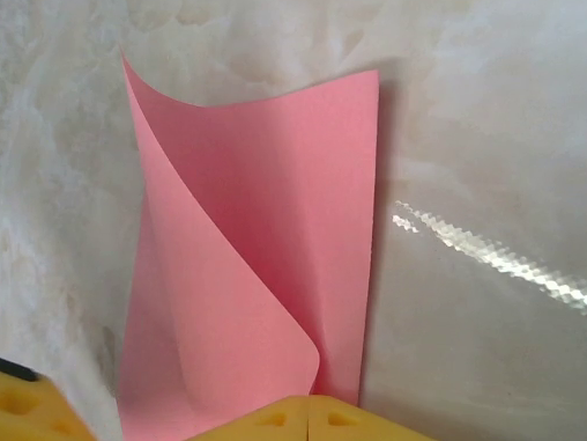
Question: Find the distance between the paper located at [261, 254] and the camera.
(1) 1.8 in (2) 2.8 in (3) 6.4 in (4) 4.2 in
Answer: 4

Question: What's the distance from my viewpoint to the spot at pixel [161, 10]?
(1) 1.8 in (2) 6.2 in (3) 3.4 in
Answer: 2

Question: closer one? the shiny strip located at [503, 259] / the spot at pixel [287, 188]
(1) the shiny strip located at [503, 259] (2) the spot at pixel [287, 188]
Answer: 1

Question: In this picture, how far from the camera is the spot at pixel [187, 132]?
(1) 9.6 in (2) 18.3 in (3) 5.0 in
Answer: 3

